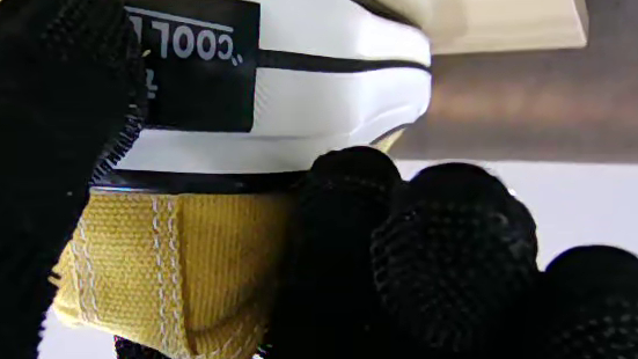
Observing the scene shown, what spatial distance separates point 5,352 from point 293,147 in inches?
2.74

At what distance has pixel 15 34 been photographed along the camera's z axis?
0.075 meters

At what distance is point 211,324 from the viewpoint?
10.9cm

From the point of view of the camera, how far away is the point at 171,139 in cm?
10.8

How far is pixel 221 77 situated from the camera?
111 millimetres

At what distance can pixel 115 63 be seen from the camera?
82 millimetres

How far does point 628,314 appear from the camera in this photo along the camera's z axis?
87 mm

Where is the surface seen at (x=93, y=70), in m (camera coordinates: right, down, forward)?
(-0.029, -0.014, 0.079)

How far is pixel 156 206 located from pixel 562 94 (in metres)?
0.251

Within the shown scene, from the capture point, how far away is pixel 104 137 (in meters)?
0.078

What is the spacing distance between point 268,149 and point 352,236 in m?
0.024

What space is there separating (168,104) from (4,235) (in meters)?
0.048

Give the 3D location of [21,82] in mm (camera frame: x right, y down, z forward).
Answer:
(-35, -11, 71)

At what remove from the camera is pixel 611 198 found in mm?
306

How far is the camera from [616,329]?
87mm

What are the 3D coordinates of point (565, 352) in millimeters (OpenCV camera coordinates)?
(33, 24, 90)
